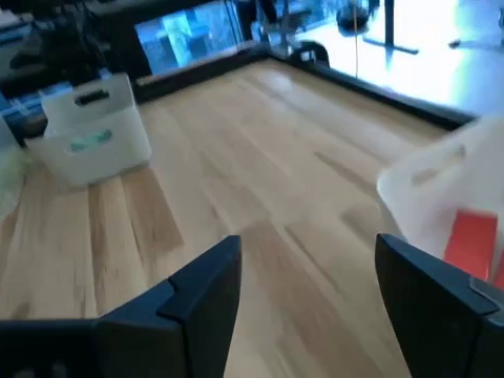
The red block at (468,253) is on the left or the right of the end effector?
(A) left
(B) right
(B)
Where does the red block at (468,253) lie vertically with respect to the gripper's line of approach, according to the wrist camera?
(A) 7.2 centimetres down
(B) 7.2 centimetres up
(A)
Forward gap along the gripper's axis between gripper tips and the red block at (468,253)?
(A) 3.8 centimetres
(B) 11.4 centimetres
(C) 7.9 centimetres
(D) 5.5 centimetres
(B)
